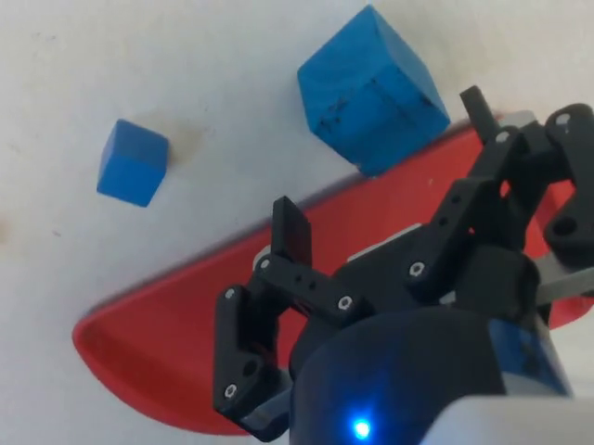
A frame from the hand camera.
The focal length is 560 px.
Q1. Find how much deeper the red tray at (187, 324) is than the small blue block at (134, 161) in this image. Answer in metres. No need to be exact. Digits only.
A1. 0.15

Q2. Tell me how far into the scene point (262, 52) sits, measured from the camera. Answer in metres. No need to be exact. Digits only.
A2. 0.28

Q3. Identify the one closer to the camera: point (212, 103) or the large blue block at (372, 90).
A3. large blue block at (372, 90)

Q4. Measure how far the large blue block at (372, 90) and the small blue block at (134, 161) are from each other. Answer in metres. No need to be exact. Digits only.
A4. 0.13

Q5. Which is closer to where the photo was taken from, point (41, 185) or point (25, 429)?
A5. point (41, 185)

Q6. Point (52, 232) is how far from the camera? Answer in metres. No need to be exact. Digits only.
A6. 0.35

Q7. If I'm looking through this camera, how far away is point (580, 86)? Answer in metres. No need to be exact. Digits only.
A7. 0.32

